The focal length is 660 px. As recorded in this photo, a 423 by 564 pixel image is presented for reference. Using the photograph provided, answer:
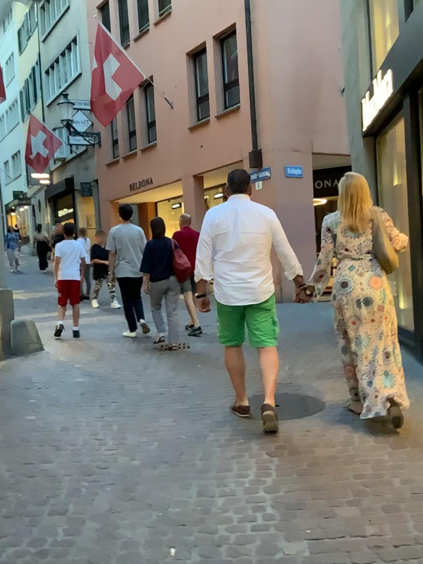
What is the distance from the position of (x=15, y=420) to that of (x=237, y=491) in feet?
7.19

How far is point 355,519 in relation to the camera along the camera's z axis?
300 centimetres

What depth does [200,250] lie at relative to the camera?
15.2ft

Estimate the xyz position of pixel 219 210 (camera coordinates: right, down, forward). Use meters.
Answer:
(0.05, -0.50, 4.57)

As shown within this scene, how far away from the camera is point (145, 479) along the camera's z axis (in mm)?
3672

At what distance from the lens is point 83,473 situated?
150 inches

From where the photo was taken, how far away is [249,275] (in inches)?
175

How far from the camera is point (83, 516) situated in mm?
3220

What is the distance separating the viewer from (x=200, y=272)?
4.62 metres

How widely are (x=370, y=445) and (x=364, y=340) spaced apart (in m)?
0.69

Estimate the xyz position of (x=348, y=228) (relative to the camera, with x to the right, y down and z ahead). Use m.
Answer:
(0.92, -0.35, 4.41)

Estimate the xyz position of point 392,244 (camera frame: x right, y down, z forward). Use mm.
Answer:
(1182, -246, 4323)

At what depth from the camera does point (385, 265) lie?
4345 millimetres

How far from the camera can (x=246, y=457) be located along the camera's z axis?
392cm
